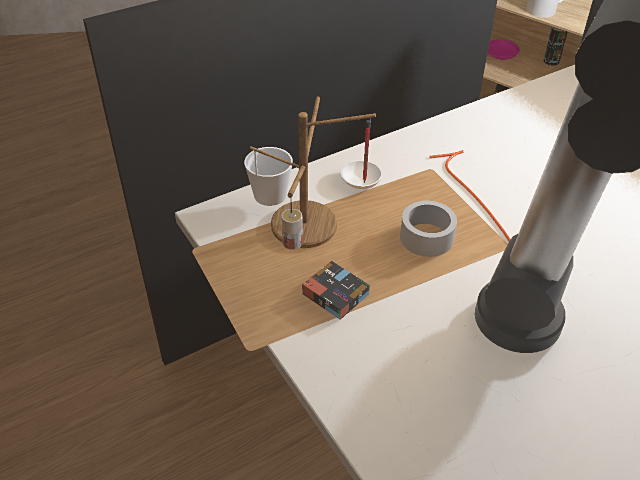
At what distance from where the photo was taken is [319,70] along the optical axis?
5.958 feet

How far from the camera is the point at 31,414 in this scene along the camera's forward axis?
2074 millimetres

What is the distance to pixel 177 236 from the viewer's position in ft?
6.243

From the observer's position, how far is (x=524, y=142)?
5.153ft

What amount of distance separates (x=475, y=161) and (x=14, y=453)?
143.5 cm

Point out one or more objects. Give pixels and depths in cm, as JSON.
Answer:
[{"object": "box", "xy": [335, 289], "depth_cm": 123.0}, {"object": "battery", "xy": [292, 229], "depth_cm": 117.7}]

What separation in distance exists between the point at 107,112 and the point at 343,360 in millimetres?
790

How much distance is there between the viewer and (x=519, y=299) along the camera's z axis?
1106 millimetres

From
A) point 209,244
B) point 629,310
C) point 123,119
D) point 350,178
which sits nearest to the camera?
point 629,310

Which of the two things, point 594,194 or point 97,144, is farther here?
point 97,144

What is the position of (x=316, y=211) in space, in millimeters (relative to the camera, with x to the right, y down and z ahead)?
(-7, -53, 1386)

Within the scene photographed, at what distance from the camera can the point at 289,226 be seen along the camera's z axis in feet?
3.847

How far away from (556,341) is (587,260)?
0.207 m

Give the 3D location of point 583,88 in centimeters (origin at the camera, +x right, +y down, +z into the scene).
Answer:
(30.3, -17.4, 85.0)

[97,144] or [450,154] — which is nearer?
[450,154]

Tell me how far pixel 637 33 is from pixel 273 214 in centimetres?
75.4

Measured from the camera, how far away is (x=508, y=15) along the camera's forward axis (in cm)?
256.1

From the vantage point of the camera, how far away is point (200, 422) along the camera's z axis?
2.060 metres
